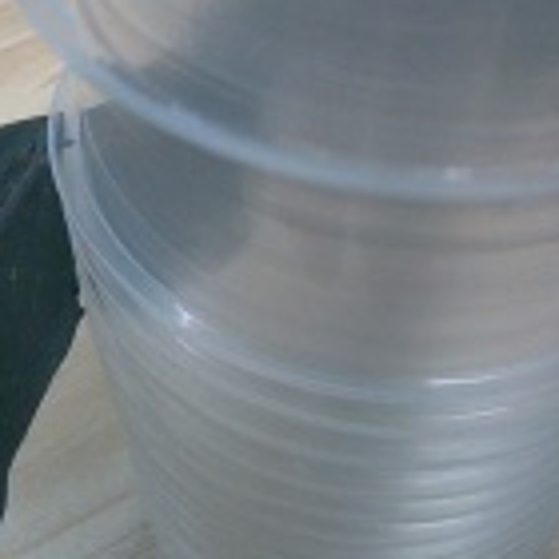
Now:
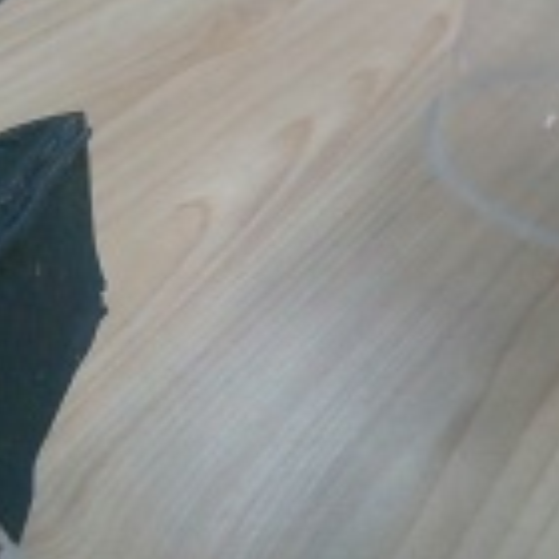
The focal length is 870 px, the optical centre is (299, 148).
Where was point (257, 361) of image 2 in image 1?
out of view
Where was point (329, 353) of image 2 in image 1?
out of view
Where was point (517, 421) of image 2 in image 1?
out of view
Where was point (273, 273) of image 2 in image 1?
out of view
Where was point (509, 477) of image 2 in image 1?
out of view
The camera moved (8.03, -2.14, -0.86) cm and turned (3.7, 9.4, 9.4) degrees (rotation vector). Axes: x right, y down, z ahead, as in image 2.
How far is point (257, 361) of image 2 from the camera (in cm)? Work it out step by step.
Same point in image 1: out of view, so can't triangulate
Depth ≈ 21.7 cm
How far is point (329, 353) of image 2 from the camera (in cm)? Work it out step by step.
Same point in image 1: out of view, so can't triangulate
Depth ≈ 21.8 cm
